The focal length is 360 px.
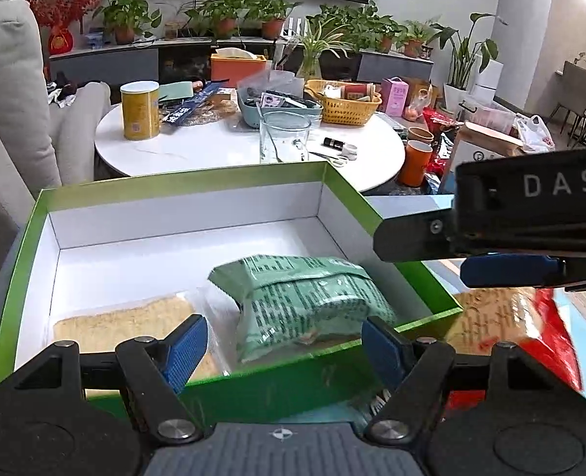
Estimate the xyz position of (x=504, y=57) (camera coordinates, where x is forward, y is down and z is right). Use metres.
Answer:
(3.125, -1.940, 2.310)

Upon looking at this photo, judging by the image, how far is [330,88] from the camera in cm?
95.9

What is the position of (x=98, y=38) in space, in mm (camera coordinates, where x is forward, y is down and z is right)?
(1711, -1189, -1144)

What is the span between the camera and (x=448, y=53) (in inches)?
101.25

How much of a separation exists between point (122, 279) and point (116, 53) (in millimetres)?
2019

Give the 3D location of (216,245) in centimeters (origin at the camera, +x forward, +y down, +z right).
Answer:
(33.3, 0.7, -7.1)

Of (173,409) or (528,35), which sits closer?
(173,409)

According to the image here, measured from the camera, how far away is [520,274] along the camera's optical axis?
0.532ft

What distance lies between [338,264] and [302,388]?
0.10 metres

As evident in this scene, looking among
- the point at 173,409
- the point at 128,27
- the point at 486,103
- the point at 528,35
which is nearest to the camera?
the point at 173,409

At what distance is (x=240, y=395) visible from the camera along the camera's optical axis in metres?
0.17

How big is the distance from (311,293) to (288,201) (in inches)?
5.96

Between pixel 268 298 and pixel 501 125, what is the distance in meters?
2.87

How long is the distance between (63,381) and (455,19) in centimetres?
339.9

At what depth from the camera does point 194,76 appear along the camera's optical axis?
2.02 metres

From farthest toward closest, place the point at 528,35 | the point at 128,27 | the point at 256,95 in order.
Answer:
the point at 528,35
the point at 128,27
the point at 256,95

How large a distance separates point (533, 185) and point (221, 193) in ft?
0.93

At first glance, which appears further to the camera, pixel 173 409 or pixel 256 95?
pixel 256 95

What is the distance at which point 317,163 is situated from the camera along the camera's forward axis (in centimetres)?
34.9

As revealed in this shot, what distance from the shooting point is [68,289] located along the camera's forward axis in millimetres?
263

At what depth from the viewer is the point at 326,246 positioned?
35.1 cm

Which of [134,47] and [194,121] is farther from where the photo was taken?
[134,47]

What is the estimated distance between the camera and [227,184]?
32.6 centimetres
